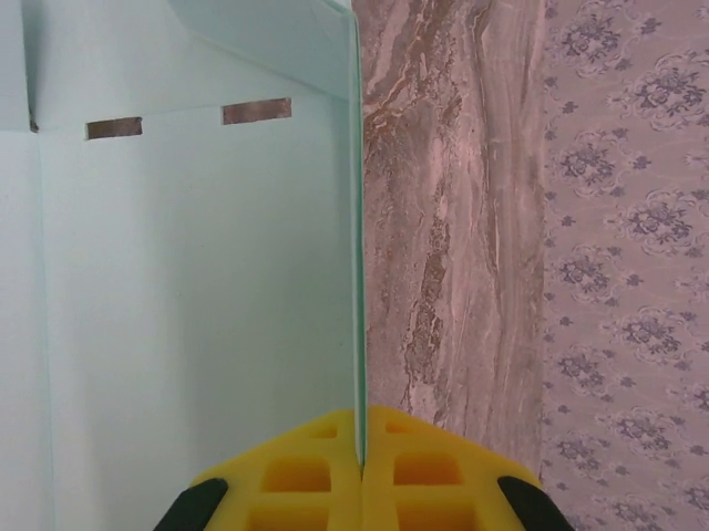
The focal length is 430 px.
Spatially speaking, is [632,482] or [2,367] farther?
[632,482]

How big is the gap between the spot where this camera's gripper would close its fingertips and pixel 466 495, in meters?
0.037

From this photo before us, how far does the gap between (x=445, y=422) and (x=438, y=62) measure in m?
0.267

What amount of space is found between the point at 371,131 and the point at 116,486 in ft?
0.672

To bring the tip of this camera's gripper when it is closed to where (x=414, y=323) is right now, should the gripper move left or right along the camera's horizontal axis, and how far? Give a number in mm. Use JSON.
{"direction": "right", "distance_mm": 39}

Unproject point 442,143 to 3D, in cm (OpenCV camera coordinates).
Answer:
(6.0, -8.5, 30.0)

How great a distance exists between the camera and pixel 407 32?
26.0 cm

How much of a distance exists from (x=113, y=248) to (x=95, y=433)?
64 millimetres

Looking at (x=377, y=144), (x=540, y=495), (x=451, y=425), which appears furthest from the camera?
(x=451, y=425)

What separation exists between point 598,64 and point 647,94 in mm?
52

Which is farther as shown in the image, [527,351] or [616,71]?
[527,351]

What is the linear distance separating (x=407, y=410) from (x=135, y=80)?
252mm

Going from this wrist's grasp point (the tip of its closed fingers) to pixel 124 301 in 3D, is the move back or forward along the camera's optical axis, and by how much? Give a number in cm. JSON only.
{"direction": "forward", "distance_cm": 5.6}

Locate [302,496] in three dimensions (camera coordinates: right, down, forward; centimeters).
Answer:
(-0.7, 3.2, 6.0)

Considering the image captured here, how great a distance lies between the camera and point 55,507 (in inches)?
5.58

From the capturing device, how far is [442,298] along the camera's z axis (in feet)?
1.053

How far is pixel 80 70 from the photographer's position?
0.450 ft

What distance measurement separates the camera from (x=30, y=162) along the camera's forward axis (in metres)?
0.129

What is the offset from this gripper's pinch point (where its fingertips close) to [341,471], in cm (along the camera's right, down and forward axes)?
(-0.3, -0.4, -2.7)

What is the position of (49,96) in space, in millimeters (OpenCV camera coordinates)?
(-95, -52, 132)

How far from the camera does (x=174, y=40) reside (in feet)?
0.515

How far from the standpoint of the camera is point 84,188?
14.0 cm

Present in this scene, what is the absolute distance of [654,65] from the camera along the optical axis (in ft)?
1.235

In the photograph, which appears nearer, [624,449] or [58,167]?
[58,167]

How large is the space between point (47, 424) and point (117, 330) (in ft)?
0.114

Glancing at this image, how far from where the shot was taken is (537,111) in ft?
1.346

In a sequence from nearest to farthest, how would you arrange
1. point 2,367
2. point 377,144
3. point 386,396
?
point 2,367, point 377,144, point 386,396
